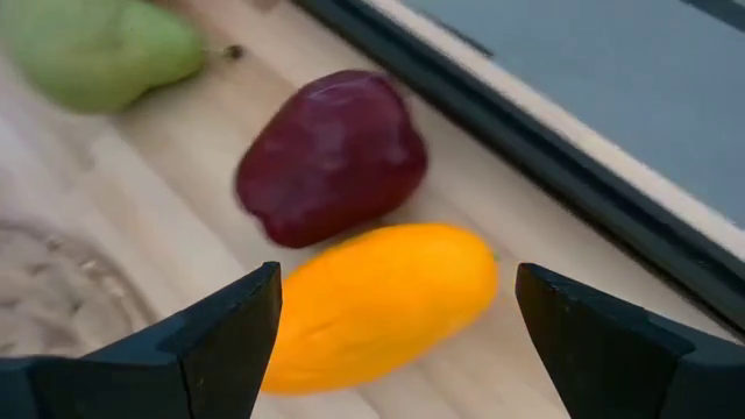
> In top-left-origin pixel coordinates, is the y of the lemon minus the y of the plum negative or positive?
positive
> If you crop this photo from the top edge downward, is the plum the last of the two to be cut away, compared with the lemon?
no
